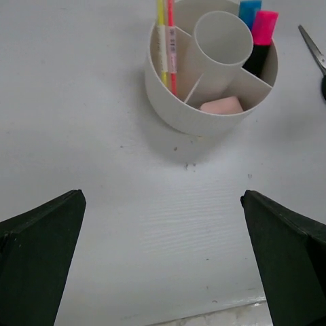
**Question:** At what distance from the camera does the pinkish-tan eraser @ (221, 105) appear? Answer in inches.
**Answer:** around 11.9 in

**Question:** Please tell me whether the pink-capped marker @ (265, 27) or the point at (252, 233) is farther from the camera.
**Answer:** the pink-capped marker @ (265, 27)

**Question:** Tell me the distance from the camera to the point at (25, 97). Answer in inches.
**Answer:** around 13.4 in

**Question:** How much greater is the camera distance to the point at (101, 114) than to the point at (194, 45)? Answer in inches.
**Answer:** around 3.7 in

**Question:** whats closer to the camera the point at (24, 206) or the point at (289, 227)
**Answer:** the point at (289, 227)

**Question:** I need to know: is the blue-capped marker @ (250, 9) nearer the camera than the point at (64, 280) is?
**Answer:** no

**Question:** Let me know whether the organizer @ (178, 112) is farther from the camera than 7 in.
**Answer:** yes

